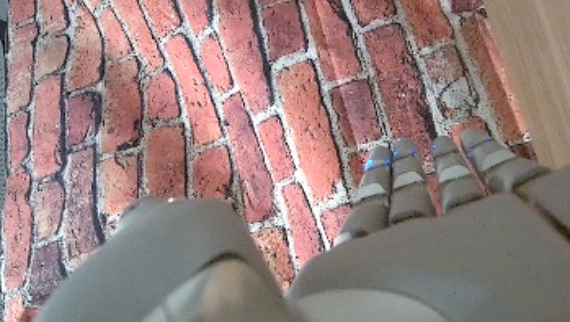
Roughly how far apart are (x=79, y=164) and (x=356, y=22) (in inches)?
19.41

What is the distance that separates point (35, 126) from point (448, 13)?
719mm

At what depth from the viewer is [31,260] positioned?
64.8 cm

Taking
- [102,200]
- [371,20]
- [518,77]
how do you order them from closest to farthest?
1. [518,77]
2. [371,20]
3. [102,200]

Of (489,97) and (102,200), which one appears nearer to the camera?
(489,97)

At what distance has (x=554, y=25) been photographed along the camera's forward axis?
27.6 centimetres

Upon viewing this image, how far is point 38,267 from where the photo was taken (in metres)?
0.636

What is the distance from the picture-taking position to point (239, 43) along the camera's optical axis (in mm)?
555

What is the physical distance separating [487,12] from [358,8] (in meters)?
0.181

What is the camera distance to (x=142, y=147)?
0.636 metres

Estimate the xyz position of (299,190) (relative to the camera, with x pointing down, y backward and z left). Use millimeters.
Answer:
(37, -517, -24)

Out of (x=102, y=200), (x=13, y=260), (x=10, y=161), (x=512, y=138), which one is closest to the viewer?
(x=512, y=138)

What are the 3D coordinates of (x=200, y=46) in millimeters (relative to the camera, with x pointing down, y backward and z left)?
(-172, -609, 132)

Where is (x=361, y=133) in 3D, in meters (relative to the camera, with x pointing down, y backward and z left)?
(-0.035, -0.478, -0.106)

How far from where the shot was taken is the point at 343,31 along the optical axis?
50.8cm

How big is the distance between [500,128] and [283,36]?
32.9 centimetres

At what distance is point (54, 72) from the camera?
29.43 inches

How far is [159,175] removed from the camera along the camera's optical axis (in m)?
0.611

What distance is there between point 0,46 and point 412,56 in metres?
1.621

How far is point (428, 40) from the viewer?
475 millimetres

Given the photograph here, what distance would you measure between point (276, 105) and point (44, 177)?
42.0 cm

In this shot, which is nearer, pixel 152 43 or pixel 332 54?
pixel 332 54

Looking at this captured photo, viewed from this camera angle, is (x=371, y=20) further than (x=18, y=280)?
No
